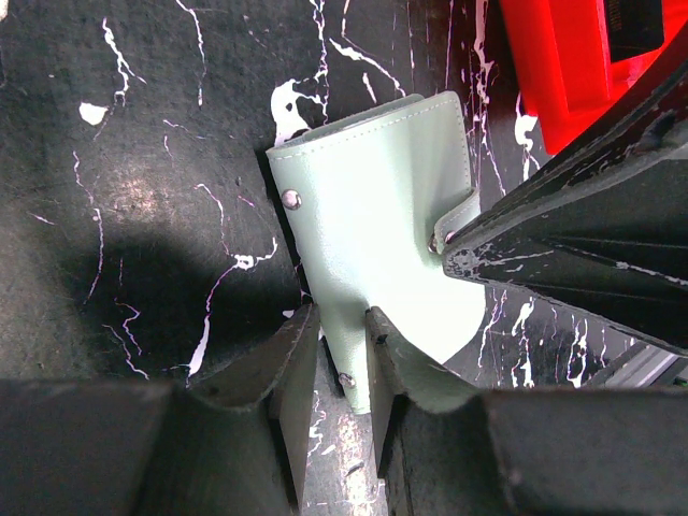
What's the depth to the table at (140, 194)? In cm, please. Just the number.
11.5
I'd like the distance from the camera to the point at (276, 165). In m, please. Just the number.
0.126
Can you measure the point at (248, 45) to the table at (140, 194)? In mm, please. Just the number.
55
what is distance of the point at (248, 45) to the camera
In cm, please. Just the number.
12.6
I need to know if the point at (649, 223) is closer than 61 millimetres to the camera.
no
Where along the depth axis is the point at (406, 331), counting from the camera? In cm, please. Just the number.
16.4
